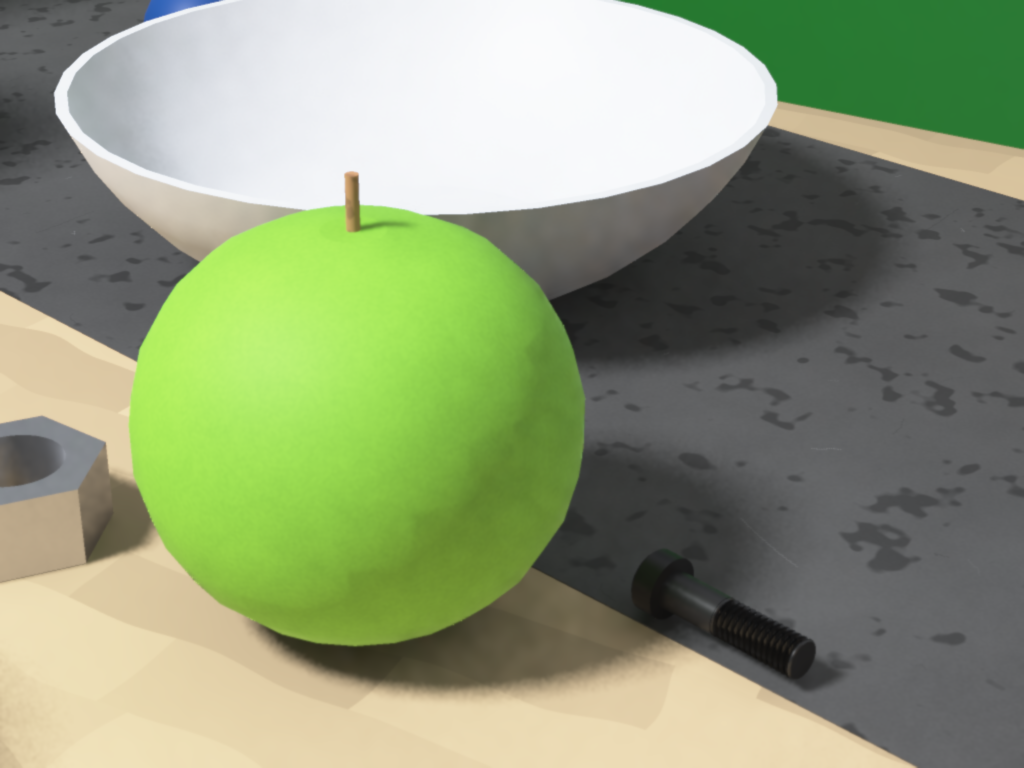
Give me the depth of the bolt at pixel (x=718, y=614). Answer in cm. Answer: I'd say 33.3 centimetres.
What distance separates the spot at (x=459, y=273) from the camera, in cm? Answer: Estimated at 31.1 centimetres.
For the log: distance between the spot at (x=459, y=273) and the bolt at pixel (x=718, y=614), in cm? Answer: Around 7.9 centimetres.
At what distance from the camera does the bowl at pixel (x=424, y=121) appear, in cm? Answer: 54.4 centimetres from the camera.
